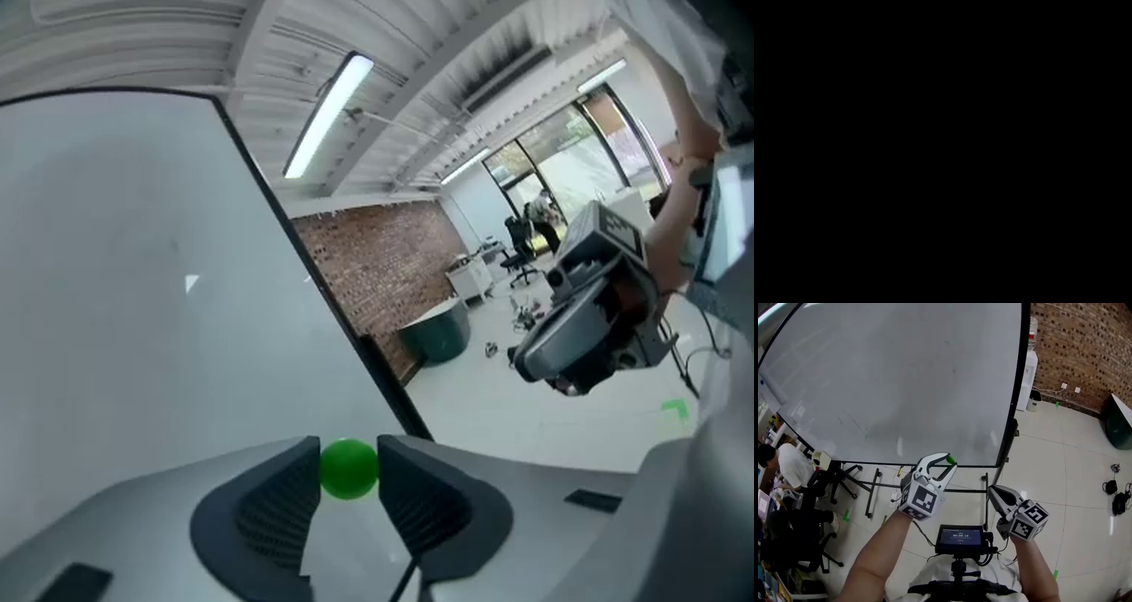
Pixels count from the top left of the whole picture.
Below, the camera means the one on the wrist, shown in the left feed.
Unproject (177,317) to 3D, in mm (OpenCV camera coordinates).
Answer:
(-206, 13, 179)

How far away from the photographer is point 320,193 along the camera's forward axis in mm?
3081

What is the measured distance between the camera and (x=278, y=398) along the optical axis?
0.223 meters

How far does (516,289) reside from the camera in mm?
3331

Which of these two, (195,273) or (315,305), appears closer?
(195,273)

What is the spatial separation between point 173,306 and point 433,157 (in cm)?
455.8

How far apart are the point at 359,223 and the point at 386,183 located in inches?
56.99

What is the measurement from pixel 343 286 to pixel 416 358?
140.8 centimetres

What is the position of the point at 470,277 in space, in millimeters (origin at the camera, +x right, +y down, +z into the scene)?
(1600, -418, 3763)

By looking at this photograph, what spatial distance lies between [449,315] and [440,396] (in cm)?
107.3

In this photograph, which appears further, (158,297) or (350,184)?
(350,184)

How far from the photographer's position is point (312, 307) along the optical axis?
0.312 m

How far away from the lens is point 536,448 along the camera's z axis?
45.71 inches

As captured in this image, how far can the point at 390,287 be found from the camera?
315.6cm

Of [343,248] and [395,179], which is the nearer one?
[343,248]

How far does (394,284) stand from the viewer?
3217 millimetres

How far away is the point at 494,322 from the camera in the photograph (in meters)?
2.906
